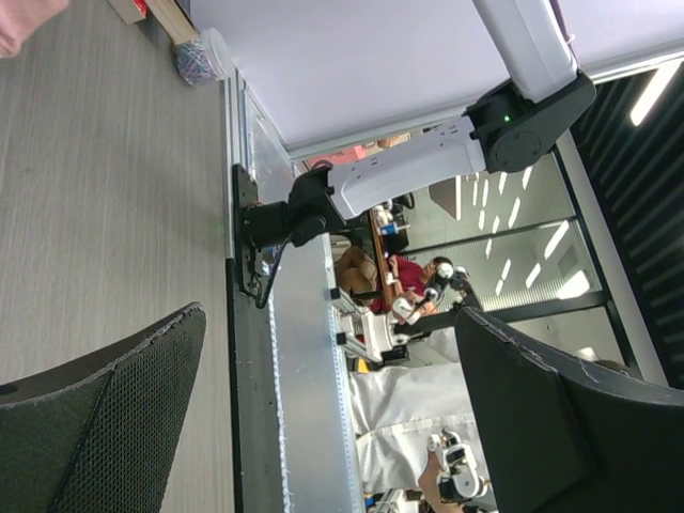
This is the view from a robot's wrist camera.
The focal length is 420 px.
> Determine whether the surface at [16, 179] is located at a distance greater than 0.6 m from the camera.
no
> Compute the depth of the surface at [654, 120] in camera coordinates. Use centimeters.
294.9 cm
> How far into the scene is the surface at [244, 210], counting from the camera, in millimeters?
612 mm
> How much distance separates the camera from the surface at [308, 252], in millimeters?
933 mm
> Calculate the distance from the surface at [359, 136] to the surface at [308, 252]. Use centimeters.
28.4 cm
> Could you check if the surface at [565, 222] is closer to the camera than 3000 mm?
no
